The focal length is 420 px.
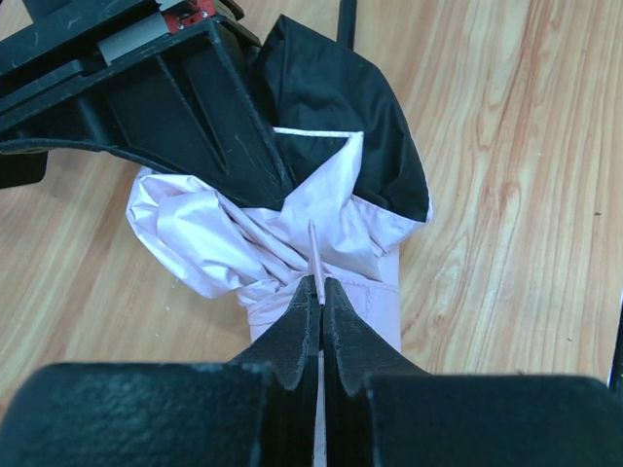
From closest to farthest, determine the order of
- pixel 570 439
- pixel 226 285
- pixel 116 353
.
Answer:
pixel 570 439 < pixel 226 285 < pixel 116 353

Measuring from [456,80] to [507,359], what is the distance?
0.148 metres

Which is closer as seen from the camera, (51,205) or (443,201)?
(443,201)

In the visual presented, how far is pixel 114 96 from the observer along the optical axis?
16.2cm

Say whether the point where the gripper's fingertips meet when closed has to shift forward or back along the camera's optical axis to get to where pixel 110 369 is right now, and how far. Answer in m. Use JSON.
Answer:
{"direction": "back", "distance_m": 0.115}

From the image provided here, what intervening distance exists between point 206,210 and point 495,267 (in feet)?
0.439

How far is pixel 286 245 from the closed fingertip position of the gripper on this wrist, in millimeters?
25

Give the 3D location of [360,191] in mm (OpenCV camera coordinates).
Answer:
(19, -17, 165)

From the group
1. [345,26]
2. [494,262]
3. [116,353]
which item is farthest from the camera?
[345,26]

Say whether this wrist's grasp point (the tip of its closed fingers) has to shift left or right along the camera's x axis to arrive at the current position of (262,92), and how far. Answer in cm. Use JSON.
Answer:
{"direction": "left", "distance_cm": 2.3}

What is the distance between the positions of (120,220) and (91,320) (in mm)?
58

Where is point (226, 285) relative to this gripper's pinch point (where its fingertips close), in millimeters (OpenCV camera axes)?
(-36, 1, 9)

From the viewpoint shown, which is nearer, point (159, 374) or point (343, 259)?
point (159, 374)

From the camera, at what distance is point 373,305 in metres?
0.171

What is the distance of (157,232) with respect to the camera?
16.0cm

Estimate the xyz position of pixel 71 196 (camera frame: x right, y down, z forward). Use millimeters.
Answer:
(-146, -23, 260)

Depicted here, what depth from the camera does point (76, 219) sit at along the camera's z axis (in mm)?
254

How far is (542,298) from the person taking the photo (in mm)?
186

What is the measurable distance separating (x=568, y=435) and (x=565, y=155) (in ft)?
0.692

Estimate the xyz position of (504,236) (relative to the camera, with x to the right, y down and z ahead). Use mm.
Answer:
(93, 2, 198)

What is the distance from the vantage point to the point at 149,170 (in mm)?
174

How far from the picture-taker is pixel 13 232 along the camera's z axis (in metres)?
0.261

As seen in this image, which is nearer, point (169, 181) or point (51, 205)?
point (169, 181)

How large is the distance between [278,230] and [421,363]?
0.298 ft

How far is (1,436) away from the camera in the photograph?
0.104ft

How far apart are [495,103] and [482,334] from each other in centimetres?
12.1

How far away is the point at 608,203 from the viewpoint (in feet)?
0.631
